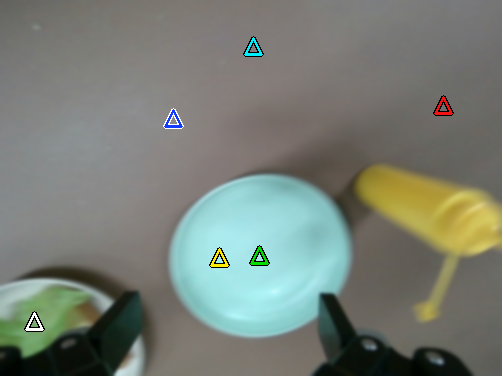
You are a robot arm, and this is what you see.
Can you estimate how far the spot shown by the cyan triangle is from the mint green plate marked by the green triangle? approx. 9.0 inches
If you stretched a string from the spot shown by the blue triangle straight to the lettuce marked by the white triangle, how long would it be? approx. 10.5 inches
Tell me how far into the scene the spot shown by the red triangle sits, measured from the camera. approx. 13.2 inches
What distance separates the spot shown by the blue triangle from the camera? approx. 12.5 inches
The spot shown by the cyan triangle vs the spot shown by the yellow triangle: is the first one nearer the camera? yep
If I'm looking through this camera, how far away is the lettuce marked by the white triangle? approx. 12.8 inches
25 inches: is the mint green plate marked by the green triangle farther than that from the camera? nope
